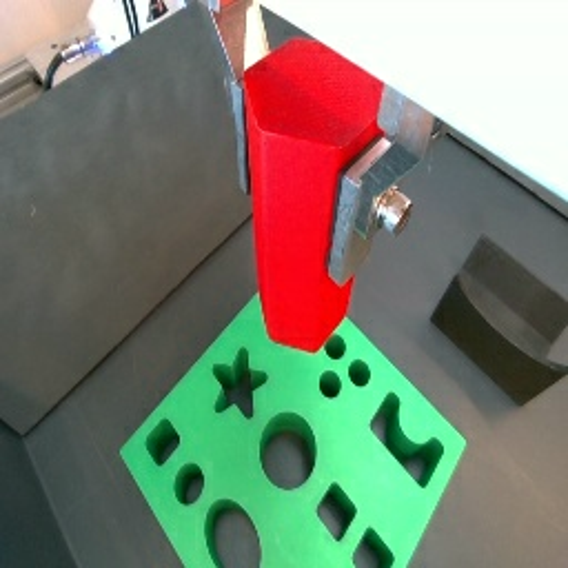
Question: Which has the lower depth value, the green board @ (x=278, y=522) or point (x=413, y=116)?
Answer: Point (x=413, y=116)

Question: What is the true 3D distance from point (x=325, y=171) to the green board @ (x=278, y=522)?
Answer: 9.9 inches

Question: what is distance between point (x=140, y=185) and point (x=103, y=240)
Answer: 2.5 inches

